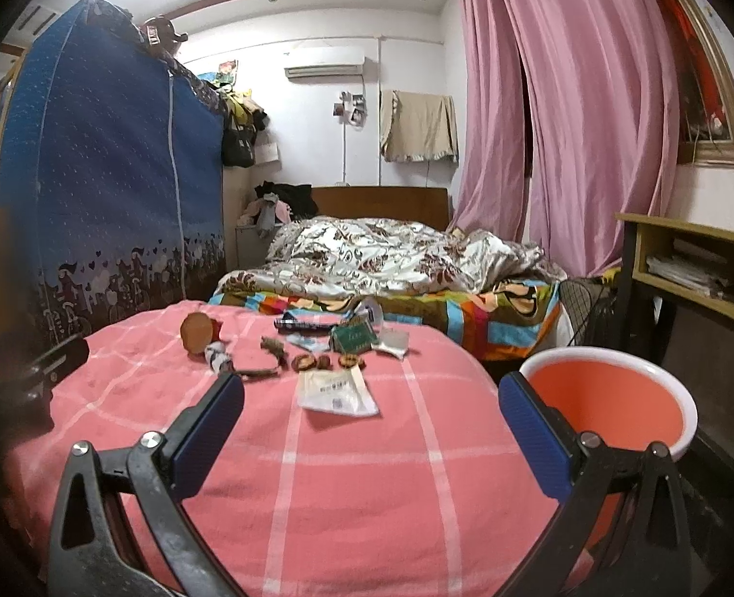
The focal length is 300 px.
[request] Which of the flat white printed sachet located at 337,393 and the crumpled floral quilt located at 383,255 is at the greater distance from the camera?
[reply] The crumpled floral quilt
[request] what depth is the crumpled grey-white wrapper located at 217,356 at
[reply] 29 centimeters
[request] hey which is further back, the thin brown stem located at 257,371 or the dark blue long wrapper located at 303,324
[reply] The dark blue long wrapper
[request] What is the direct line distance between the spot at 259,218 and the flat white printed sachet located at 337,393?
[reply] 231 centimeters
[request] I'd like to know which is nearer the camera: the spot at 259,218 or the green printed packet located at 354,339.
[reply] The green printed packet located at 354,339
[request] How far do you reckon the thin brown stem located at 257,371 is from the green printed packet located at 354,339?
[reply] 12 centimeters
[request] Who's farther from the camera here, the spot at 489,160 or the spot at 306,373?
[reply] The spot at 489,160
